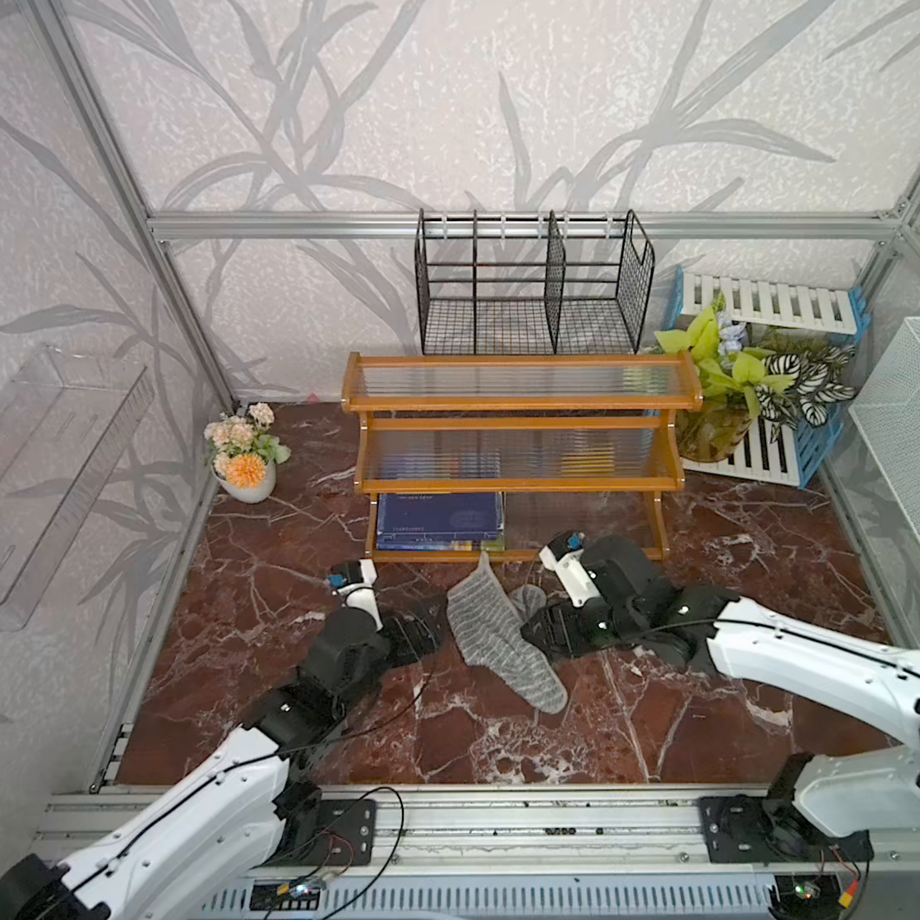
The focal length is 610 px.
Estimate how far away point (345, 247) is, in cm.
101.5
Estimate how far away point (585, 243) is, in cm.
102.0
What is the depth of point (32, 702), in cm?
75.6
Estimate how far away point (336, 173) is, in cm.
92.1
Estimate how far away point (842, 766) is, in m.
0.603
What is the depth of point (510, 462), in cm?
112.6
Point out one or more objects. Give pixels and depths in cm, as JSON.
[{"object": "black wire mesh organizer", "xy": [488, 285], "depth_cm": 107.3}, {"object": "green potted plant", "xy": [743, 381], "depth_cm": 92.4}, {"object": "white and blue slatted crate", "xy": [838, 318], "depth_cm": 97.4}, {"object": "blue book", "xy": [474, 523], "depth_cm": 99.5}, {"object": "flower pot with orange flowers", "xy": [245, 455], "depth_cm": 99.5}]
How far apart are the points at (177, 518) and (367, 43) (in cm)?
82.6
